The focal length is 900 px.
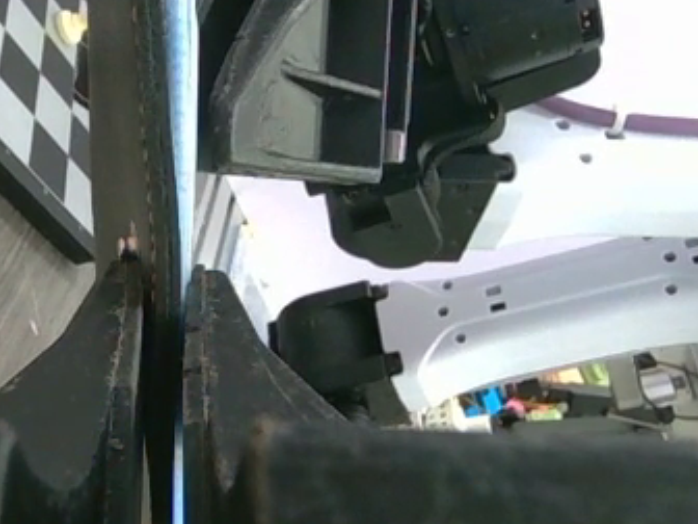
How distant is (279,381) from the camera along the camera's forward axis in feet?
0.311

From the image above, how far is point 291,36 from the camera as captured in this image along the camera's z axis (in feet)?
0.673

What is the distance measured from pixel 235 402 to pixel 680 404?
1.111 meters

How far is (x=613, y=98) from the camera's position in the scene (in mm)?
795

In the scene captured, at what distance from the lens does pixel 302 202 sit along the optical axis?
864mm

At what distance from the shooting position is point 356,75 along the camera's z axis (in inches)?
9.49

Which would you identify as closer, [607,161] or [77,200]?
[607,161]

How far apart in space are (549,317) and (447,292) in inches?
2.23

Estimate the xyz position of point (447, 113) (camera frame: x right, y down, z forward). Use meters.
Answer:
(0.038, -0.059, 0.366)

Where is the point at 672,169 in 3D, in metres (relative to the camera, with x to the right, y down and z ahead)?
(0.135, -0.041, 0.412)

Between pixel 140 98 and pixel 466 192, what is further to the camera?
pixel 466 192

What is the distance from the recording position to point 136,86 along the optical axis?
11.2 cm

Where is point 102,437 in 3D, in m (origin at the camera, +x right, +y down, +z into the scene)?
(-0.021, 0.015, 0.077)

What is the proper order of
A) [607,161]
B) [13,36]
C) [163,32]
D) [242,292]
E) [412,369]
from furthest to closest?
1. [242,292]
2. [412,369]
3. [13,36]
4. [607,161]
5. [163,32]

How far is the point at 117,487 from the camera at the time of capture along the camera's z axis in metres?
0.082

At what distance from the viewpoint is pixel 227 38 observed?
0.731 feet

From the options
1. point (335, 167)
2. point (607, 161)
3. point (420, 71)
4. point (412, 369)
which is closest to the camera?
point (335, 167)

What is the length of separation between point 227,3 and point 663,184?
252 mm

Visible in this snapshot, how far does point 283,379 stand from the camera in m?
0.096

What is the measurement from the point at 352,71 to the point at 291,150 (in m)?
0.042

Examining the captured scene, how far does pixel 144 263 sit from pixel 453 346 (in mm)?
409

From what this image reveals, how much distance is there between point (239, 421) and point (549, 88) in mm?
301

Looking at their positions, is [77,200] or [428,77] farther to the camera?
[77,200]
